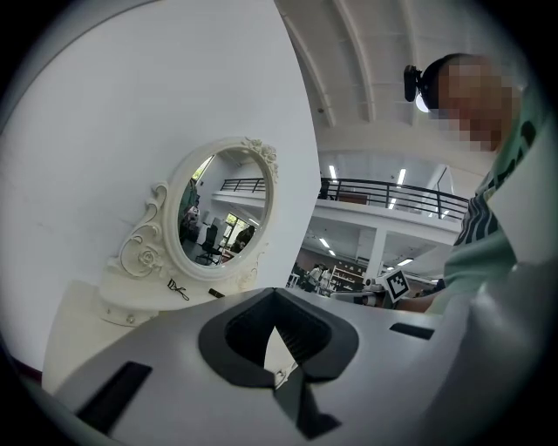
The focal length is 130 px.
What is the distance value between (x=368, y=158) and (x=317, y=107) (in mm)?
2471

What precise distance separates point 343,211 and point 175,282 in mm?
3274

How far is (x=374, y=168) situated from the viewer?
3.988 m

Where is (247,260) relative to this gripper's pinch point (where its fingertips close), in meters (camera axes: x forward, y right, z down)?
(0.521, -0.160, 0.122)

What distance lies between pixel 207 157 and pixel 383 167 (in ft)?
18.223

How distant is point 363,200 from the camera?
3012 millimetres

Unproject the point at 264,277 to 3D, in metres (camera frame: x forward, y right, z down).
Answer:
(0.793, -0.084, 0.333)

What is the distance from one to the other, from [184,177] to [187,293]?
1.324 ft

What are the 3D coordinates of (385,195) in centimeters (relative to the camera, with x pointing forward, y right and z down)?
(280.3, 277.6, -75.4)

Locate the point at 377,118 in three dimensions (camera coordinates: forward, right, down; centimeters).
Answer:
(320.1, 350.0, -372.0)

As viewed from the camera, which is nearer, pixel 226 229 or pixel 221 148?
pixel 221 148

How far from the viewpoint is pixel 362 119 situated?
3334 millimetres

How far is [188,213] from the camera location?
0.389 metres

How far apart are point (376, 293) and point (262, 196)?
1.974ft

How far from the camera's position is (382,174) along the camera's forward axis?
13.098 feet

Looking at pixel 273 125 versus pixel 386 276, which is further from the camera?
pixel 273 125

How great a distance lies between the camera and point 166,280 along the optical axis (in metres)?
0.336

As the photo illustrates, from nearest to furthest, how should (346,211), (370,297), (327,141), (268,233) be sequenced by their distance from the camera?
(370,297) → (268,233) → (346,211) → (327,141)

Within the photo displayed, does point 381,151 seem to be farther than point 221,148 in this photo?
Yes

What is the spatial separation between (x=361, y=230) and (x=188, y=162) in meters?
3.636

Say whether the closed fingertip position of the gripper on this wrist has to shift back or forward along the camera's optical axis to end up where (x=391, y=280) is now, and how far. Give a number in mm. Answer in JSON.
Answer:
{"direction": "forward", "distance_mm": 118}

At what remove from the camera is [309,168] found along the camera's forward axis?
3.415ft

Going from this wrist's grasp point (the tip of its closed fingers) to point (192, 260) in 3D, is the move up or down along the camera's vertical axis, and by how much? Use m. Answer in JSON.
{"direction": "down", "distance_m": 0.072}

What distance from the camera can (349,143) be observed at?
3.678 metres

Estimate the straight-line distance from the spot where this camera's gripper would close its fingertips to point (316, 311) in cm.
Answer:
4.6

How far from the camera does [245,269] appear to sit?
24.99 inches

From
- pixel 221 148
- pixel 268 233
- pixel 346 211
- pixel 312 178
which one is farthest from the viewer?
pixel 346 211
